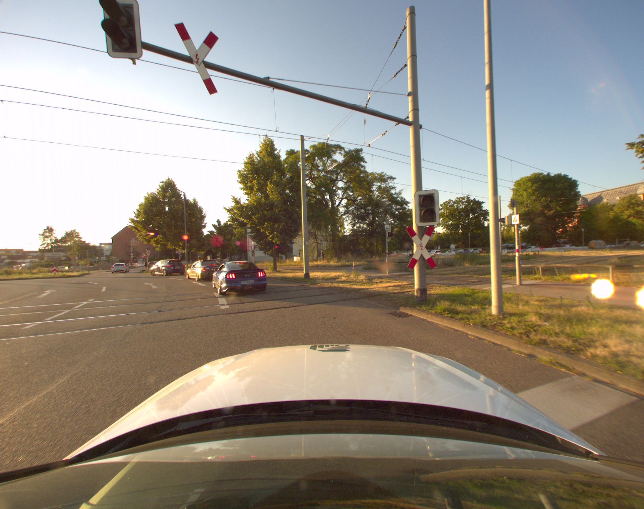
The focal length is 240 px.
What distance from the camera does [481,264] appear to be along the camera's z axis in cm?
2302

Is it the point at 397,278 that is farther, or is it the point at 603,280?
the point at 397,278

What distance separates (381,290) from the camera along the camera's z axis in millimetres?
9789

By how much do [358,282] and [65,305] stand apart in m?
11.6

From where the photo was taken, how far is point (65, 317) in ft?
21.3

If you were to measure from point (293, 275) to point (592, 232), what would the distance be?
8069cm

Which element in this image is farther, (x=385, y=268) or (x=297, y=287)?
(x=385, y=268)

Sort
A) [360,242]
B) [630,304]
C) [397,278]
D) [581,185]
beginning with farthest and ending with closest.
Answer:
[581,185] > [360,242] > [397,278] > [630,304]

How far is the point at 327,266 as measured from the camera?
84.4ft

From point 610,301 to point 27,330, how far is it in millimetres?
14089

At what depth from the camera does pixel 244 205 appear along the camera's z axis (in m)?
21.5

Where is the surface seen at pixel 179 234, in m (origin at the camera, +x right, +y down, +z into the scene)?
(-18.77, -2.31, 30.68)

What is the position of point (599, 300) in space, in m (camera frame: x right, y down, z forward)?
(7.18, 1.24, 6.33)

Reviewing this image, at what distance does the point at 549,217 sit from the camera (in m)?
70.0

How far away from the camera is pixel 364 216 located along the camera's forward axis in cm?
3363

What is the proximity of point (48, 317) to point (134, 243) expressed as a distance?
89.2 m

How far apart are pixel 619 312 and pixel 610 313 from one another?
0.75ft

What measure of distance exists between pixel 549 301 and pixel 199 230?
35.2 metres

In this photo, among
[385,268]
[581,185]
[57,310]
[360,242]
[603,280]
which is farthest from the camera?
[581,185]

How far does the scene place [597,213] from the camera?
6804 cm

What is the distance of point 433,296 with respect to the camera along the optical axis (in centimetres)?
751

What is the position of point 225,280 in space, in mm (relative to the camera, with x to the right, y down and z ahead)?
(-3870, 1025, 9227)

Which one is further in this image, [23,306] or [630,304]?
[23,306]
